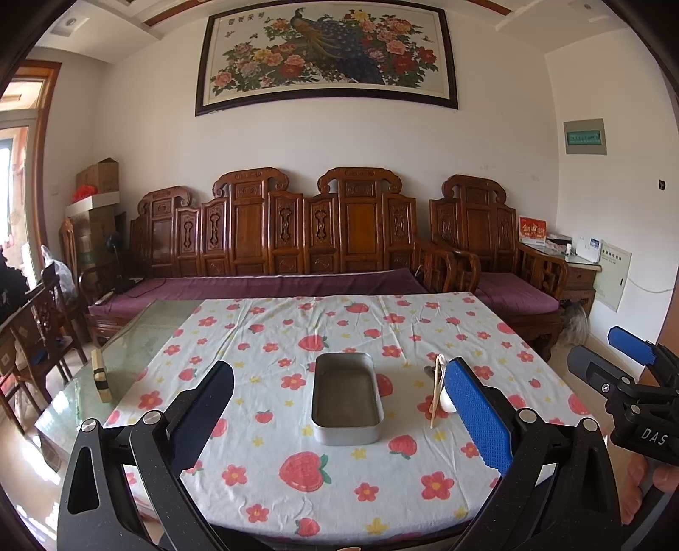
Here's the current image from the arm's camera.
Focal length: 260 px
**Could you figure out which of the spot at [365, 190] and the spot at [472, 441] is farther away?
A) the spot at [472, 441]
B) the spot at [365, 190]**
B)

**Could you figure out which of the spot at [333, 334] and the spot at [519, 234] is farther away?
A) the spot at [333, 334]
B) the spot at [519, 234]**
B)

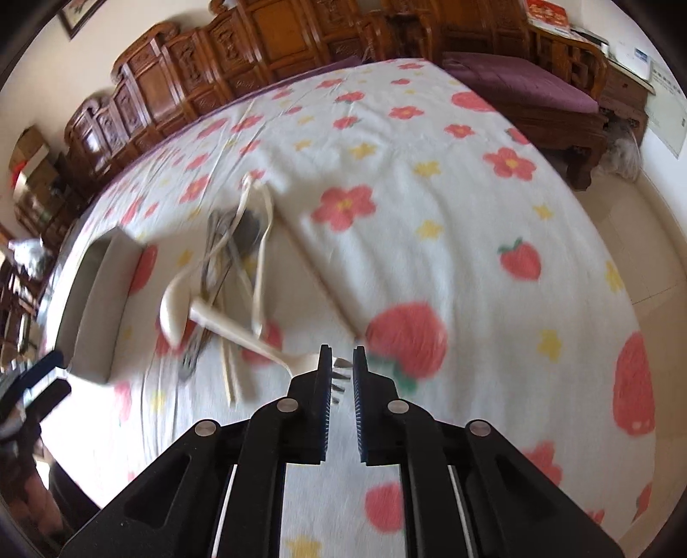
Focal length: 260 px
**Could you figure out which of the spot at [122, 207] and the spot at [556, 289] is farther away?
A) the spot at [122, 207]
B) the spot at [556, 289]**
A)

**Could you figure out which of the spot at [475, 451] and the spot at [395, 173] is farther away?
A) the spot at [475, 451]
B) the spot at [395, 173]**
B)

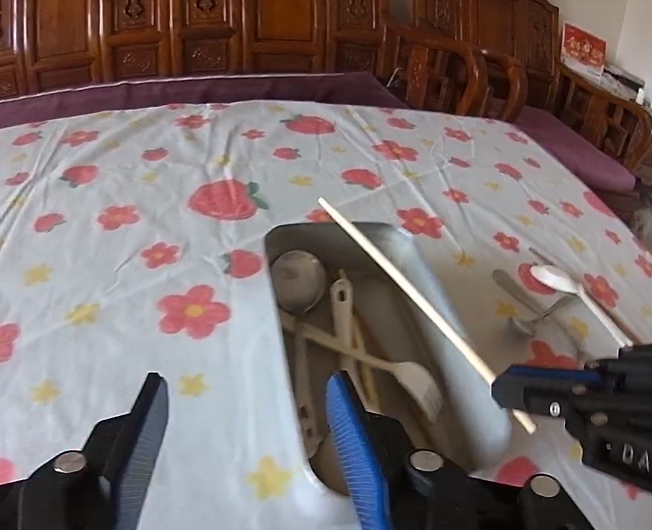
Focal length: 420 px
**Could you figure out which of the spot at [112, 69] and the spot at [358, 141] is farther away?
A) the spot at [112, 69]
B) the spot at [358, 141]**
A)

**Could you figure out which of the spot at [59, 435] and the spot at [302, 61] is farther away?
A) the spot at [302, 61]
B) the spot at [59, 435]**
A)

